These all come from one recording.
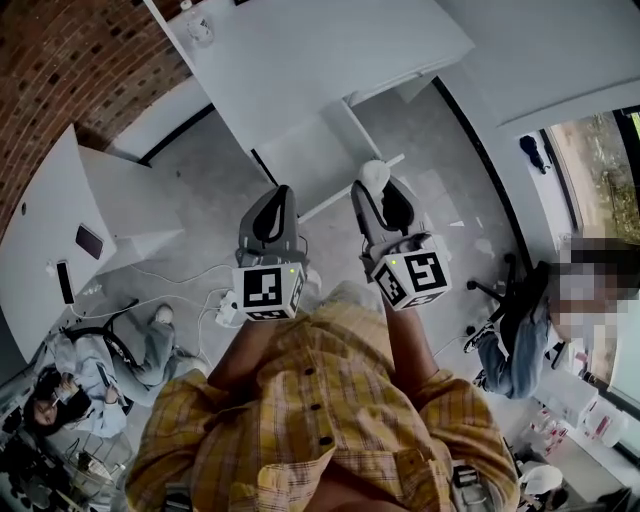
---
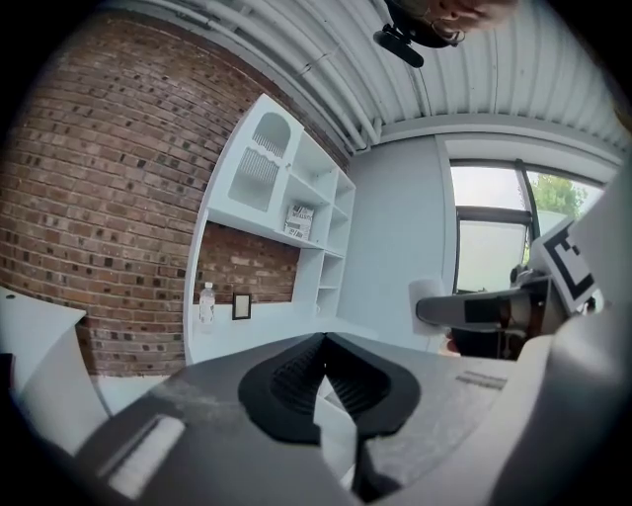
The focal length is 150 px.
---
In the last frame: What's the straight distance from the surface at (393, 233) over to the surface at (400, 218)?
0.15 meters
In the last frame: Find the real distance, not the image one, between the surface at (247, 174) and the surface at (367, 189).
1.29 meters
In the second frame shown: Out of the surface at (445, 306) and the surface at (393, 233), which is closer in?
the surface at (445, 306)
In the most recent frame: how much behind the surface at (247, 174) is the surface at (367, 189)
0.94 meters
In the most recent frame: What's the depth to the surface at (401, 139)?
1.29 meters
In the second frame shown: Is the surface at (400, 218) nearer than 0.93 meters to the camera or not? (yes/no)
no
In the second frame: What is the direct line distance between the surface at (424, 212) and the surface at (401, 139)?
0.95 meters
